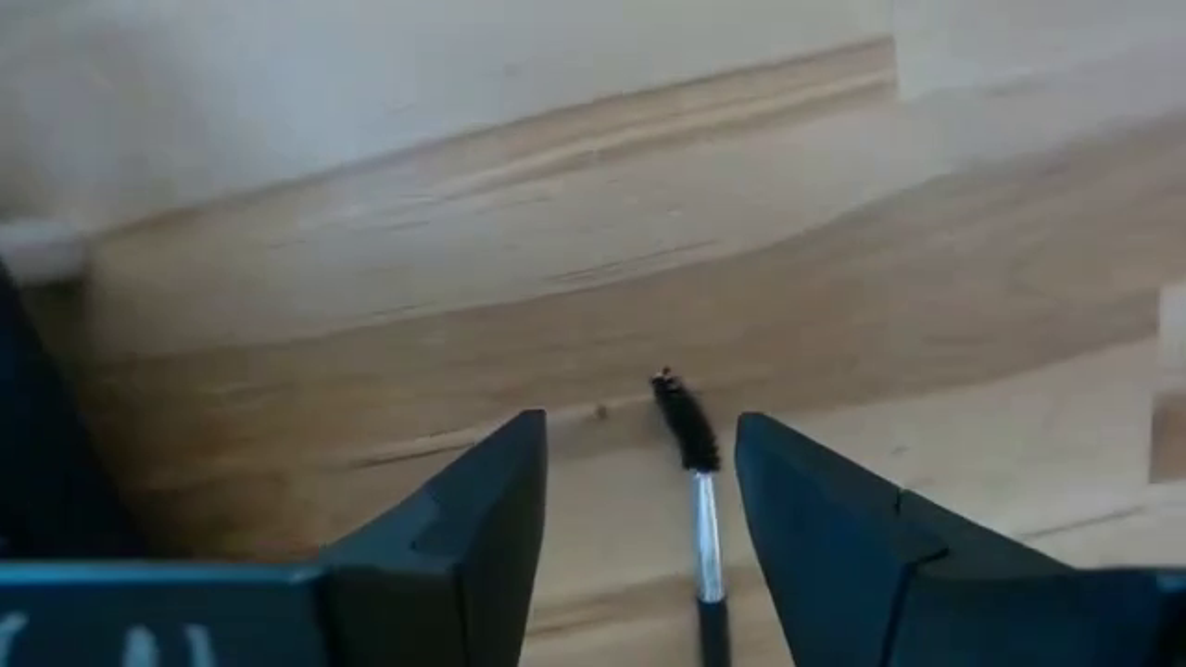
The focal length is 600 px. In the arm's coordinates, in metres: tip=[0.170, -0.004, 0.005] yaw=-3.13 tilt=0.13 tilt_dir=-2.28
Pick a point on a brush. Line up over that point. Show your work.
Brush: pixel (681, 410)
Spot straight below the gripper: (637, 405)
Offset right in the image ≈ 0.009 m
Offset up in the image ≈ 0.000 m
Image right, in the arm's axes = (cos(yaw), sin(yaw)) = (cos(-3.13), sin(-3.13)) = (-1.000, -0.012)
Image up, in the arm's axes = (-sin(yaw), cos(yaw)) = (0.012, -1.000)
Move = offset right * image right + offset up * image up = 0.009 * (-1.000, -0.012) + 0.000 * (0.012, -1.000) = (-0.009, 0.000) m
Target = tip + move = (0.170, -0.004) + (-0.009, 0.000) = (0.161, -0.004) m
Length of the move = sqrt((-0.009)^2 + 0.000^2) = 0.009 m
Lined up before moving (within 0.02 m)? 0.009 < 0.02, so yes
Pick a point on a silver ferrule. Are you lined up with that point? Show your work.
Silver ferrule: pixel (710, 580)
Spot straight below the gripper: (637, 405)
Offset right in the image ≈ 0.018 m
Offset up in the image ≈ -0.045 m
Image right, in the arm's axes = (cos(yaw), sin(yaw)) = (cos(-3.13), sin(-3.13)) = (-1.000, -0.012)
Image up, in the arm's axes = (-sin(yaw), cos(yaw)) = (0.012, -1.000)
Move = offset right * image right + offset up * image up = 0.018 * (-1.000, -0.012) + (-0.045) * (0.012, -1.000) = (-0.019, 0.045) m
Target = tip + move = (0.170, -0.004) + (-0.019, 0.045) = (0.151, 0.041) m
Length of the move = sqrt((-0.019)^2 + 0.045^2) = 0.049 m
Lined up (within 0.02 m)? 0.049 >= 0.02, so no
